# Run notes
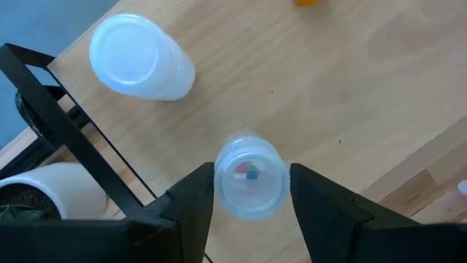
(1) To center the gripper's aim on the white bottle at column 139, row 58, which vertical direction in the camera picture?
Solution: up
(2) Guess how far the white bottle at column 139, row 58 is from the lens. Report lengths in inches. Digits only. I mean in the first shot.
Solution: 3.7
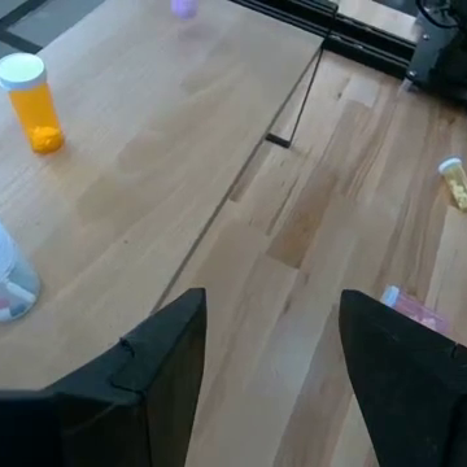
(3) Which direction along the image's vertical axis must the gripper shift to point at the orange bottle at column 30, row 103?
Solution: up
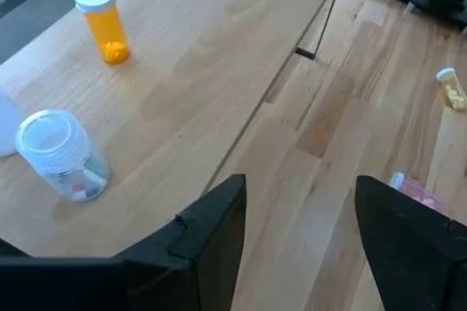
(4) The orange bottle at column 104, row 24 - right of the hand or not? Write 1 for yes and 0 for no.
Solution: 0
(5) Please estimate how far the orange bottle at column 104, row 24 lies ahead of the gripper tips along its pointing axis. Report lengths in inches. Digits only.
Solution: 6.7
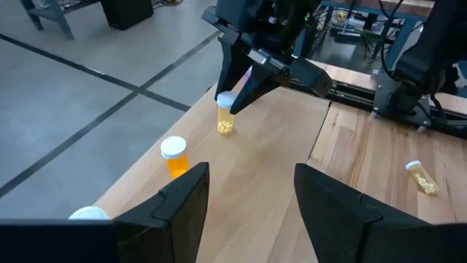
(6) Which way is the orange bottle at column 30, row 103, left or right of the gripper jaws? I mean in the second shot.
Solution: left
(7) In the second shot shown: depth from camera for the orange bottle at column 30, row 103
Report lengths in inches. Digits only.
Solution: 9.9
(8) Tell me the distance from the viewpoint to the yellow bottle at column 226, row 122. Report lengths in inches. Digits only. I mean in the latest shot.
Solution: 13.3
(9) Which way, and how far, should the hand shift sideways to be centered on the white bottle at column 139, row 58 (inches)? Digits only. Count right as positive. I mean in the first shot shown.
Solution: -1.9
